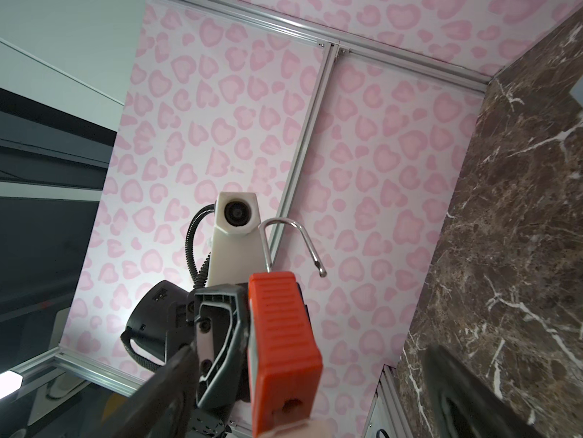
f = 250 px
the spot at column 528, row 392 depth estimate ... 10 in
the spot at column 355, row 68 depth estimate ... 26 in
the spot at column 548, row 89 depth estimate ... 14 in
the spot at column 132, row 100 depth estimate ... 30 in
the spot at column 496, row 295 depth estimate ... 13 in
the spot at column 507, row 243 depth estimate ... 13 in
